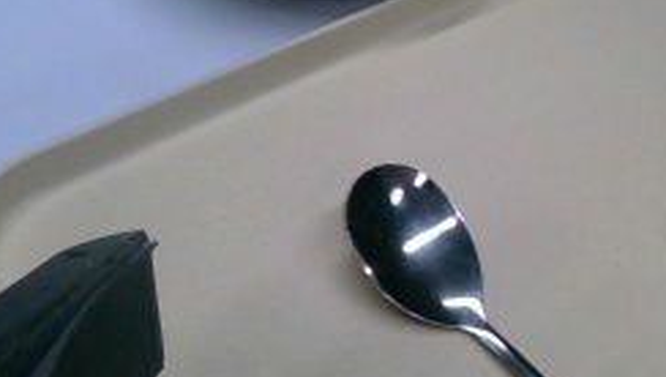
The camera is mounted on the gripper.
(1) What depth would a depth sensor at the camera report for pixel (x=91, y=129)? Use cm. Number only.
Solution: 19.7
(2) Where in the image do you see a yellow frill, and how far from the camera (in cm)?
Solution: Yellow frill not visible
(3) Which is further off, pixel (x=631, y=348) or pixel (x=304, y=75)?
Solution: pixel (x=304, y=75)
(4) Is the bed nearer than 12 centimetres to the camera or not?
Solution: No bed in view
